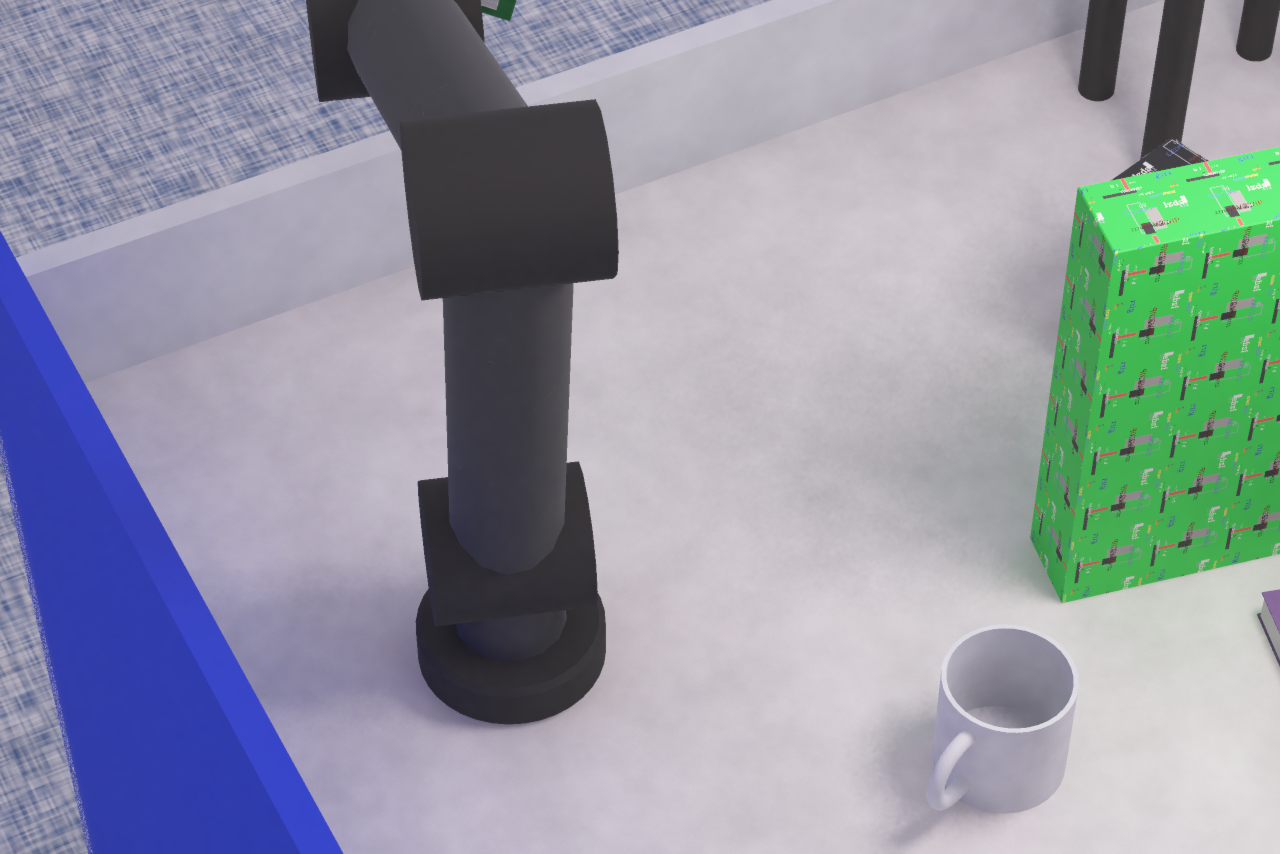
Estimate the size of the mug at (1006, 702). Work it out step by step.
Physical size ~ 11.2 cm
Opposite edges: (994, 812), (1016, 625)
Size in the image = sqrt((1016 - 994)**2 + (812 - 625)**2) = 188 px
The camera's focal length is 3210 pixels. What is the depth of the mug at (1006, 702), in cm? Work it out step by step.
Depth = focal length * physical size / size in the image = 3210 * 11.2 / 188 = 191.2 cm
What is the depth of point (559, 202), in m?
1.548
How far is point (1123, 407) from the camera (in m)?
1.903
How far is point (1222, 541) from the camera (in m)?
2.029
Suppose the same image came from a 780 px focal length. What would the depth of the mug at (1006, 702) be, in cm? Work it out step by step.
Depth = focal length * physical size / size in the image = 780 * 11.2 / 188 = 46.5 cm
